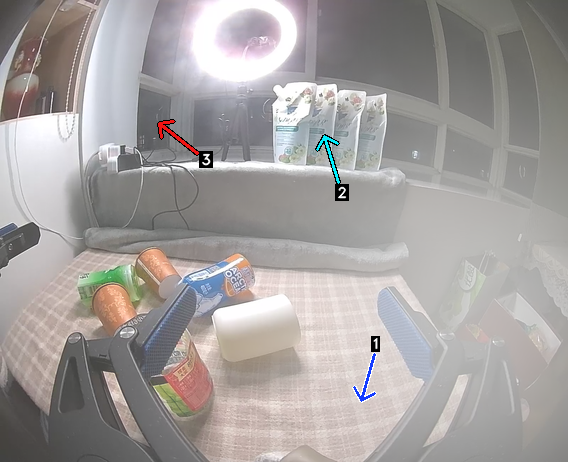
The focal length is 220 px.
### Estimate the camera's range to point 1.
Looks like 18 centimeters.

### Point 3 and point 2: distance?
Around 94 centimeters.

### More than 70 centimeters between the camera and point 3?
yes

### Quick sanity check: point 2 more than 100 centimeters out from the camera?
no

